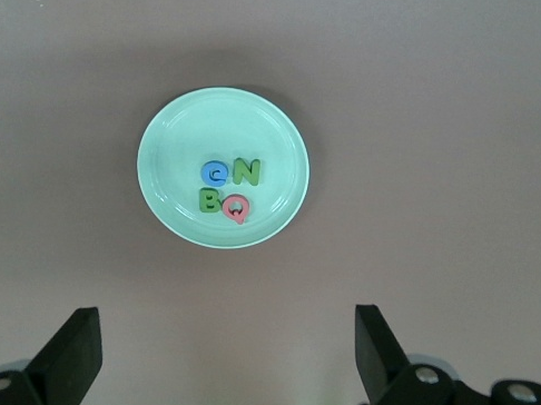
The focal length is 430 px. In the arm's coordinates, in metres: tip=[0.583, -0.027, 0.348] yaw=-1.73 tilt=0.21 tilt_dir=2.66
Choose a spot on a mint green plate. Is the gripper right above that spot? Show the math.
Mint green plate: pixel (210, 124)
Where the gripper would land: (263, 114)
Error right in the image ≈ -0.061 m
Error up in the image ≈ -0.012 m
Image right, in the arm's axes = (cos(yaw), sin(yaw)) = (cos(-1.73), sin(-1.73)) = (-0.159, -0.987)
Image up, in the arm's axes = (-sin(yaw), cos(yaw)) = (0.987, -0.159)
Move = error right × image right + error up × image up = -0.061 × (-0.159, -0.987) + (-0.012) × (0.987, -0.159) = (-0.002, 0.062) m
Target = tip + move = (0.583, -0.027) + (-0.002, 0.062) = (0.581, 0.035) m
Distance to move = √((-0.002)² + 0.062²) = 0.062 m
Lined up (within 0.02 m)? 0.062 ≥ 0.02, so no
